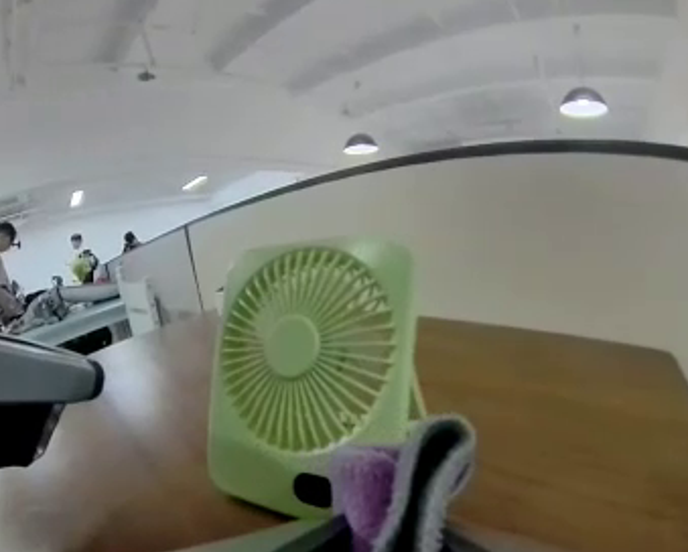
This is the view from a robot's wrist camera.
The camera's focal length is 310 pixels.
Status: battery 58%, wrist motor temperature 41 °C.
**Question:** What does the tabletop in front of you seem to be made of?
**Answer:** Brown wood or wood laminate

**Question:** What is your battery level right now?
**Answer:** My battery is at 58%.

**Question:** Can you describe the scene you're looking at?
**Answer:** A light green fan stands on a brown tabletop, with a purple and grey cloth in front of it near your gripper. A pale partition runs behind the table, and a few people are visible in the background on the left. Lamps hang from the white ceiling above.

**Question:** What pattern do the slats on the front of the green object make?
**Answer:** Spokes radiating from a round centre

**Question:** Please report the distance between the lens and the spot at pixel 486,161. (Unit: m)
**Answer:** Approximately 0.430 metres.

